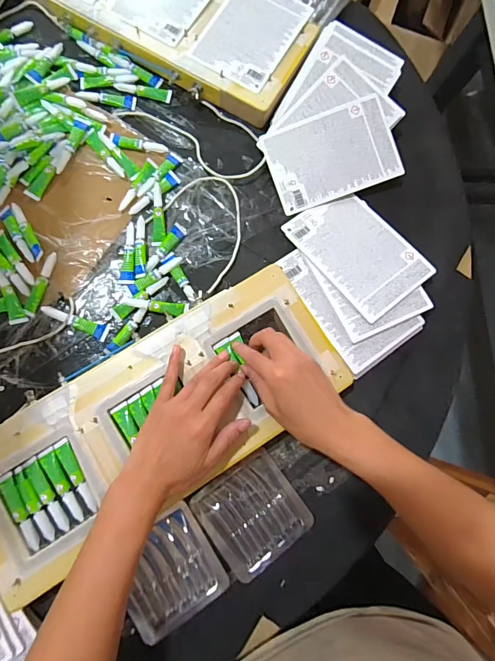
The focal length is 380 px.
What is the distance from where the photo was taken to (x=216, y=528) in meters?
0.443

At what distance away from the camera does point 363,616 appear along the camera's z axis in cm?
42.6

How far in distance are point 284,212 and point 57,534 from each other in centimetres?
45.9

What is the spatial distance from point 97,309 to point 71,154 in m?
0.210

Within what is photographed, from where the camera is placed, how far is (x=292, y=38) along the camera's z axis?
0.491 metres

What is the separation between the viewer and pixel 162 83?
1.664 ft

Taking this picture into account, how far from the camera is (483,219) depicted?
1.233 meters

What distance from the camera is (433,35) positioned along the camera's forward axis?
1.021 m

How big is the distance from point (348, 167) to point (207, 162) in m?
0.192

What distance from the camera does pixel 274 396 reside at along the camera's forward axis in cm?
38.1

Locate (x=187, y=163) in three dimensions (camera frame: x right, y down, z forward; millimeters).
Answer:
(-85, -234, 497)

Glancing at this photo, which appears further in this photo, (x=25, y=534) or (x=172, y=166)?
(x=172, y=166)

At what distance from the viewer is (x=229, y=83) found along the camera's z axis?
0.478 meters

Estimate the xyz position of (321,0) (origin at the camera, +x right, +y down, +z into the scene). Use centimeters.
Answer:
(11.4, -51.2, 54.0)

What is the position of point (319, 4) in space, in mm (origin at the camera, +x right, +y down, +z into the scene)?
(110, -505, 539)

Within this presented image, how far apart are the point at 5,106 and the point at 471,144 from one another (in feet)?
2.727

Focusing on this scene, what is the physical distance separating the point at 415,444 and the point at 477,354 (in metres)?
1.032

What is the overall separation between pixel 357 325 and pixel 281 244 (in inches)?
5.56

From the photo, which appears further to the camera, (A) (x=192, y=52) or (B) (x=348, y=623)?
(A) (x=192, y=52)

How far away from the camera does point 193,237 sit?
48.9 cm

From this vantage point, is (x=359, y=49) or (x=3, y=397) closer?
(x=3, y=397)

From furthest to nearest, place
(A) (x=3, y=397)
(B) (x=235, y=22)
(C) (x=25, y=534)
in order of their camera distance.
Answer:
1. (B) (x=235, y=22)
2. (A) (x=3, y=397)
3. (C) (x=25, y=534)

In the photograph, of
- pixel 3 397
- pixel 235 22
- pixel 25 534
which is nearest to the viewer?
pixel 25 534
